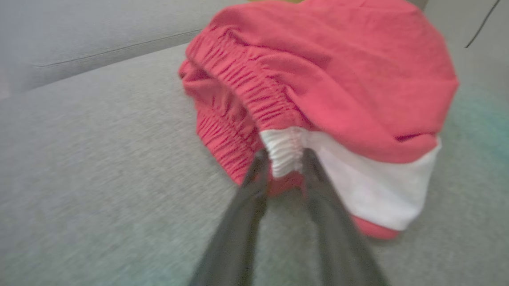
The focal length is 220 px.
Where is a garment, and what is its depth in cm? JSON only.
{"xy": [318, 74], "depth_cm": 10.3}
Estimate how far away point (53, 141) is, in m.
0.131
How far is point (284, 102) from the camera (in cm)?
9.9
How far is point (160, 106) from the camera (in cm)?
16.3
